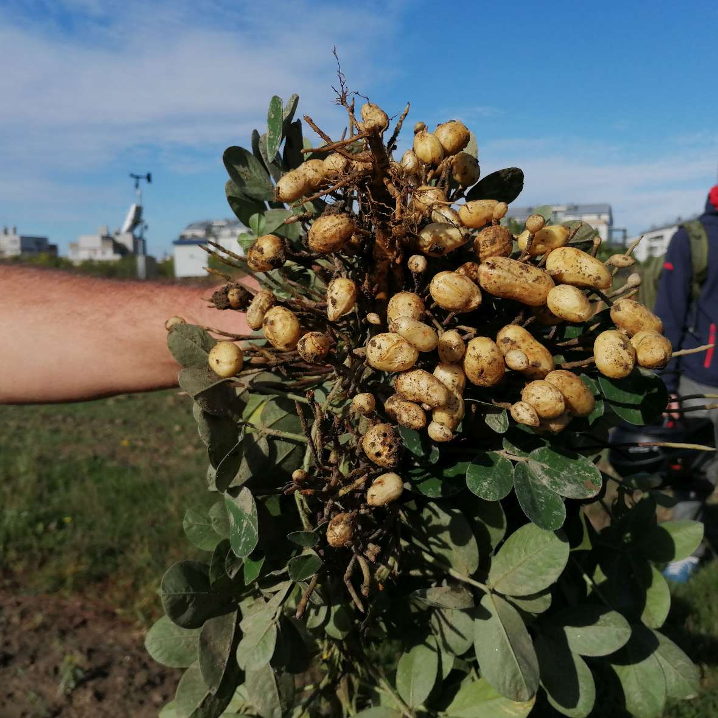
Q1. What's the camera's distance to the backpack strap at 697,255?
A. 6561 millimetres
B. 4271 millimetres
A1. B. 4271 millimetres

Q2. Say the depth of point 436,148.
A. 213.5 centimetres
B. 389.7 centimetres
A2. A. 213.5 centimetres

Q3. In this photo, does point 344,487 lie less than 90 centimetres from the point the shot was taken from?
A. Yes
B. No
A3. B. No

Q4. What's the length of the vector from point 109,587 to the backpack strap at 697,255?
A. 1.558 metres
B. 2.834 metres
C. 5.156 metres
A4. B. 2.834 metres

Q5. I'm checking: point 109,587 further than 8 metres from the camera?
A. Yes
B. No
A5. B. No

